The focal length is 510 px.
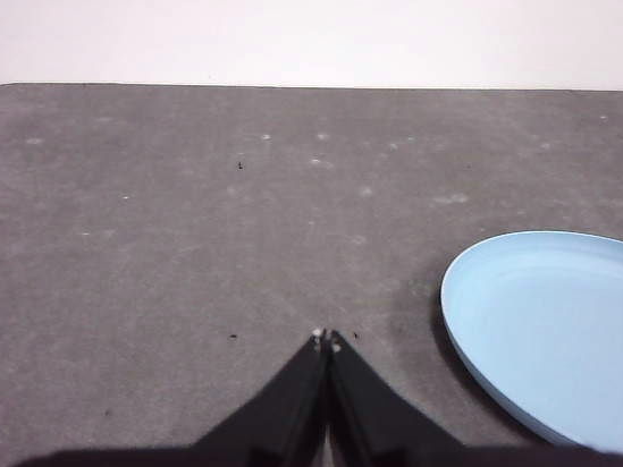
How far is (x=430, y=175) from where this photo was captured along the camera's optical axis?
510 millimetres

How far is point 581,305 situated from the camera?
336mm

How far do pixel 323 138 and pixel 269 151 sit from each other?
0.073 meters

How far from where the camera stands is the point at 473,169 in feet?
1.735

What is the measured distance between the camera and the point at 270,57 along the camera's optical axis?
721 millimetres

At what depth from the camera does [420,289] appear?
0.349 m

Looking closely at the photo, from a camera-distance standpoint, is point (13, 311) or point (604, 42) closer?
point (13, 311)

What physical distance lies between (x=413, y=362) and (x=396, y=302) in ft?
0.180

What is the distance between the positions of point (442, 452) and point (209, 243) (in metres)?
0.344

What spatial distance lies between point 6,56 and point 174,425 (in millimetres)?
635

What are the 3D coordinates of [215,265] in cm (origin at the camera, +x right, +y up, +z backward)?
(-6.8, -2.3, -36.3)

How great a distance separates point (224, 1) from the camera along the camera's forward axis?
67.8 centimetres

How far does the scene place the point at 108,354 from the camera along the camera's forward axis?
287 mm

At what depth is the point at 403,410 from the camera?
8.9 cm

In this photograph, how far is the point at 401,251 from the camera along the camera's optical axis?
0.391 m

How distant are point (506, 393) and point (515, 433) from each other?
0.071ft

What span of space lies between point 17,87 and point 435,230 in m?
0.579

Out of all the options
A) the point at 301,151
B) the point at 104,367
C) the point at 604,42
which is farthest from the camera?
the point at 604,42

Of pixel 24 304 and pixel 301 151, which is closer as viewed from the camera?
pixel 24 304

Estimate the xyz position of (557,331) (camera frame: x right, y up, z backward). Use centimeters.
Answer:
(15.1, -6.0, -31.3)

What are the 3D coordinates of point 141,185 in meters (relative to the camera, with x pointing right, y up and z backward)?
(-0.150, 0.042, -0.461)

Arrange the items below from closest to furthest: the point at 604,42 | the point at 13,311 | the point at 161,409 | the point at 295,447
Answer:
the point at 295,447 → the point at 161,409 → the point at 13,311 → the point at 604,42
